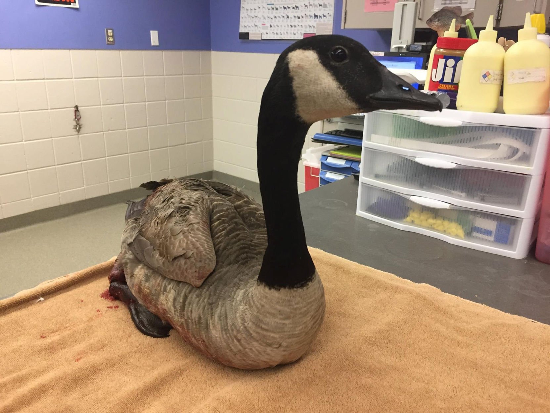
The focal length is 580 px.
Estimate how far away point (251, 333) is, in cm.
85.4
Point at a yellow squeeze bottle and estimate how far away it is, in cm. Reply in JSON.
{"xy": [481, 73], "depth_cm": 109.0}
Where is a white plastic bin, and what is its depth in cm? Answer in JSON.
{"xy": [454, 182], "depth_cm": 118.1}
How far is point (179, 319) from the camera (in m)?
0.917
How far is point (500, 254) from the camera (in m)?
1.157
